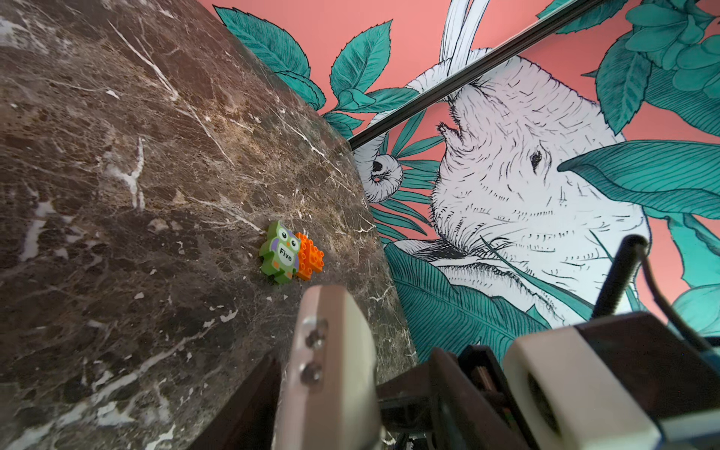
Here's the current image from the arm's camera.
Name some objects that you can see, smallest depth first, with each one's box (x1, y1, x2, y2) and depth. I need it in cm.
1. green owl toy: [260, 222, 300, 284]; 32.3 cm
2. orange plastic toy: [296, 233, 324, 281]; 37.7 cm

